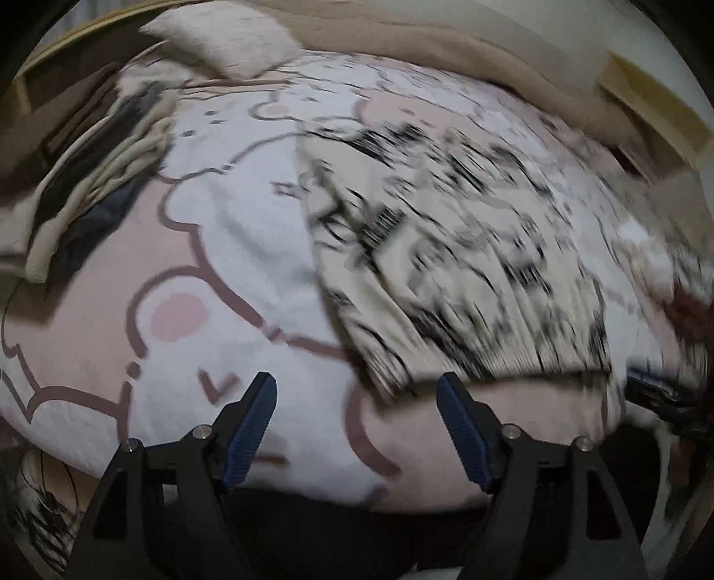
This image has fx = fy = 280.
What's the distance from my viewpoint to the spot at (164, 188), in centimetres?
About 24.4 cm.

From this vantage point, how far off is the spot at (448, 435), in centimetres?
About 16.5 cm.

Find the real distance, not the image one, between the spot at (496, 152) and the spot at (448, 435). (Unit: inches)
About 19.4 in.

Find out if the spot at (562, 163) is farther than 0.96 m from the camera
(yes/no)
No.

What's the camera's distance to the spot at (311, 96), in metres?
About 0.418 m.

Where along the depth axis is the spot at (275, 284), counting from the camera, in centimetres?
About 20.0 cm.

